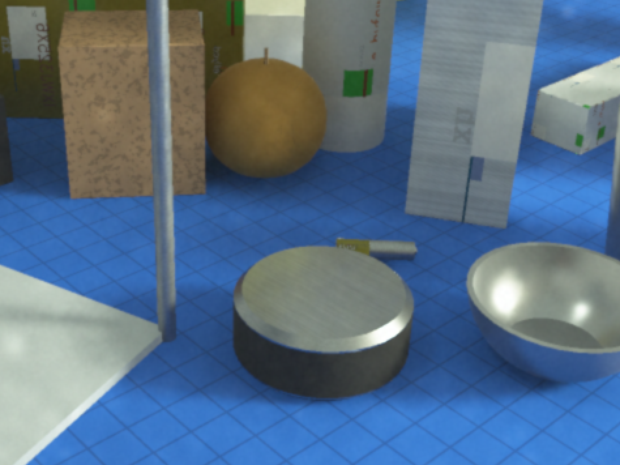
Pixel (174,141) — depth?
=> 58.9 cm.
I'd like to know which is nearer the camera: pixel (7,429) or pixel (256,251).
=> Pixel (7,429).
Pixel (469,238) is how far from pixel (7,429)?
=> 28.6 cm.
